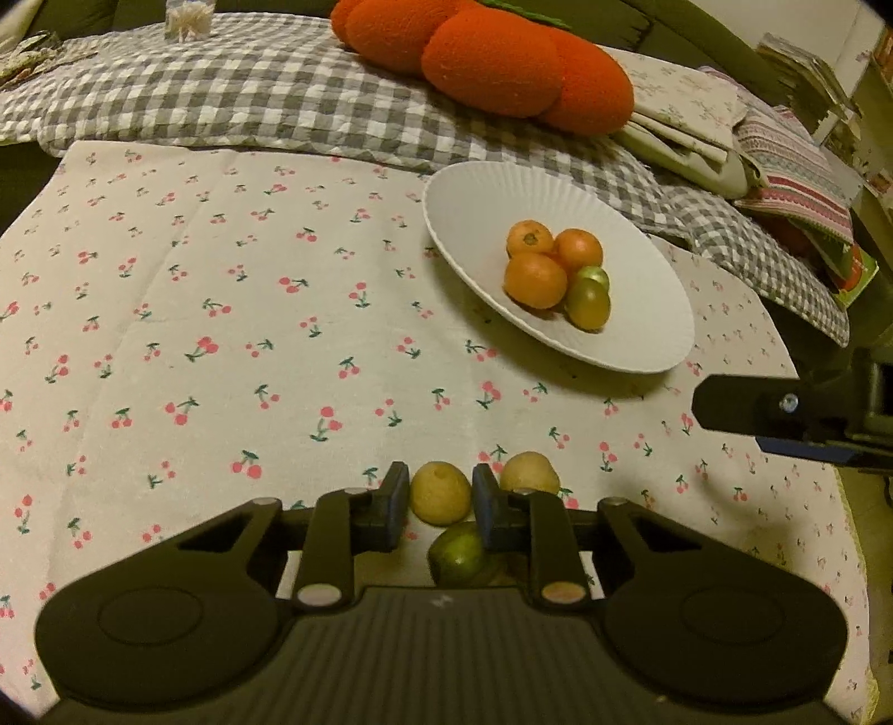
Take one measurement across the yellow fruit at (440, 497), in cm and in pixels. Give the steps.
Actual size ≈ 2.5 cm
Edges: (440, 462), (440, 527)
Apparent size = 527 - 462 = 65 px
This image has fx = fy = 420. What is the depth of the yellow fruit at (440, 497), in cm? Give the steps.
Distance from the camera = focal length · actual size / apparent size = 420 · 2.5 / 65 = 16.2 cm
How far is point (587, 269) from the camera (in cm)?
26.5
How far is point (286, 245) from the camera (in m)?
0.246
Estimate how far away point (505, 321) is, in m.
0.259
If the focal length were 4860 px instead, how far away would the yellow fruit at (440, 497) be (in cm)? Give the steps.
Distance from the camera = focal length · actual size / apparent size = 4860 · 2.5 / 65 = 186.9 cm
